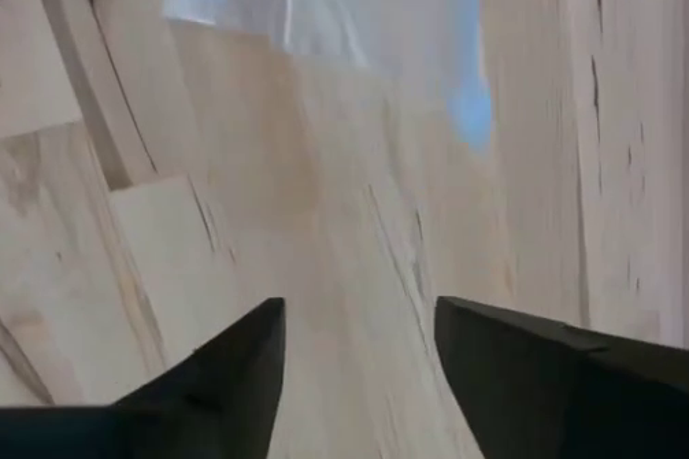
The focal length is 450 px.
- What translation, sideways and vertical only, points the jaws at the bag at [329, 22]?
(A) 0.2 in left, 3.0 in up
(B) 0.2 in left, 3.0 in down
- (A)
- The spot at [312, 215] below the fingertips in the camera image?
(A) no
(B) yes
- (A)
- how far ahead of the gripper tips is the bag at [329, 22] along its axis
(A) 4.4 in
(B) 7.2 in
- (A)
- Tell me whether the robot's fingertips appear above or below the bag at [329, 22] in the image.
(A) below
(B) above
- (A)
